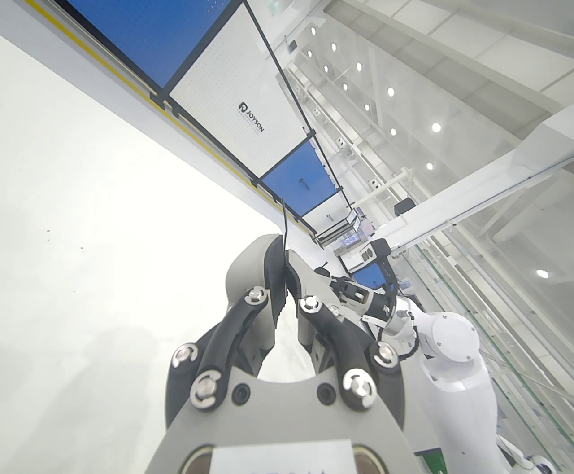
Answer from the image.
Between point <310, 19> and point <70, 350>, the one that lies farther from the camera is point <310, 19>.
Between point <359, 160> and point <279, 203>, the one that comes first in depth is point <279, 203>.
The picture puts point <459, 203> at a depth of 3.13 m.
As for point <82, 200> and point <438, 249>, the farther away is point <438, 249>.
